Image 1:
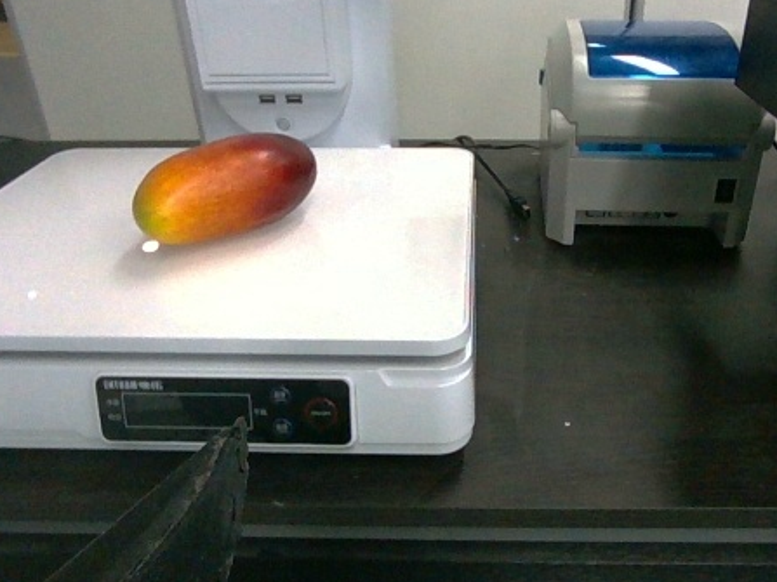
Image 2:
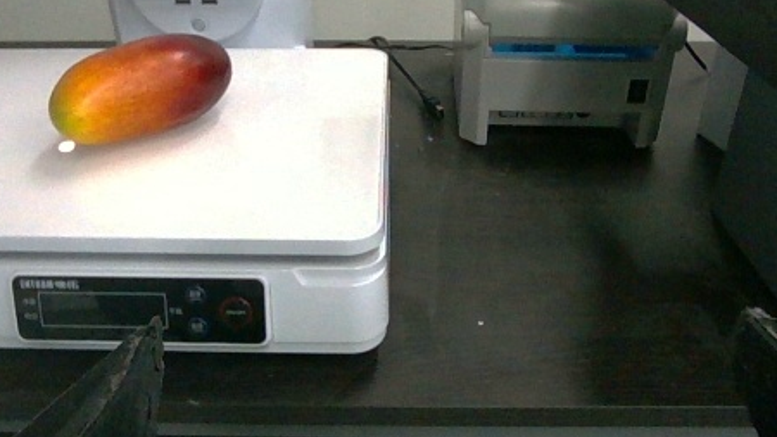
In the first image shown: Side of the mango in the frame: left.
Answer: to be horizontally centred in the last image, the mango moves right.
